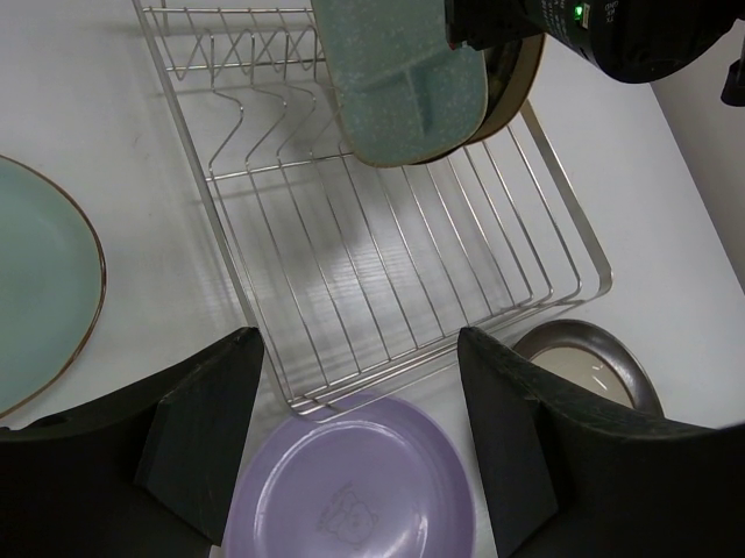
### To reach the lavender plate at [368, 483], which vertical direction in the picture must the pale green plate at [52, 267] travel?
Down.

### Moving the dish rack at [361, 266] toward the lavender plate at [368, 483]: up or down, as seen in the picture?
Down.

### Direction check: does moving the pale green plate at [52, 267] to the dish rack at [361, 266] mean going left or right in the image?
Right.

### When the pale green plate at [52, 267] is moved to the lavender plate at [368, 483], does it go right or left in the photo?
Right.

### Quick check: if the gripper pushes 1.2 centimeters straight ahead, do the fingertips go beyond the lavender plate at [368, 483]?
No.

